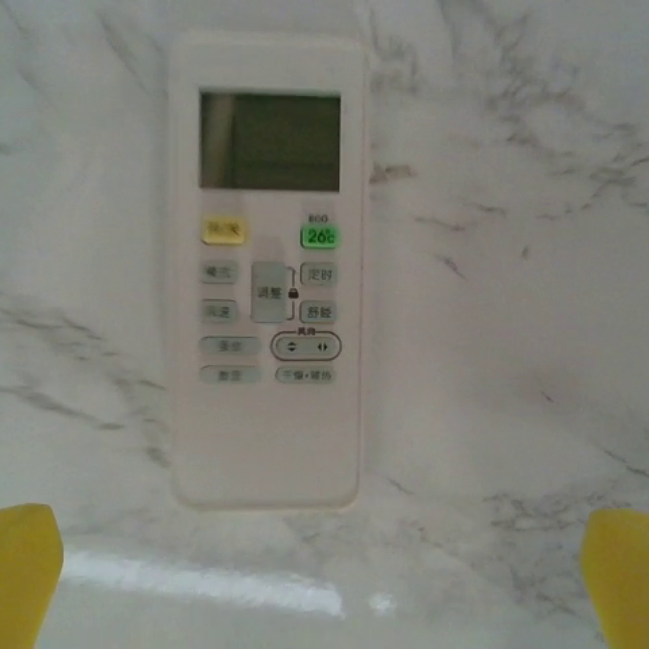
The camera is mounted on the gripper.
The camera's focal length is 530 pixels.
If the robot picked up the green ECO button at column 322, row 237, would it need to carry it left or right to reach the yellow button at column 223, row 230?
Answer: left
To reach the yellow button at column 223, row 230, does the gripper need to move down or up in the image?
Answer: up
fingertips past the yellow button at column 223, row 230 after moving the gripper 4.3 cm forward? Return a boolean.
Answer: False
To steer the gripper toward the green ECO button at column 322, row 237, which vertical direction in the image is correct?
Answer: up
